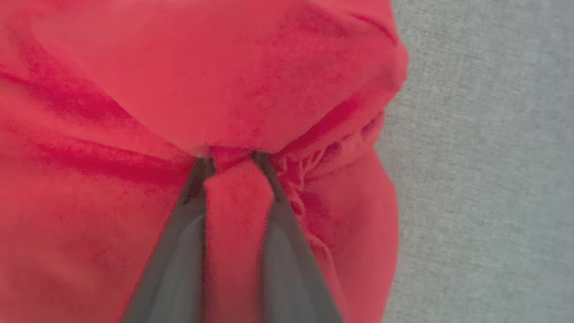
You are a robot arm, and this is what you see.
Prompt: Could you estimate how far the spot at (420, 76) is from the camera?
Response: About 144 mm from the camera.

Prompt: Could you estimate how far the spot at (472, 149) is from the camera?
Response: About 150 mm from the camera.

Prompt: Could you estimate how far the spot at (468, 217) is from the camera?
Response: About 154 mm from the camera.

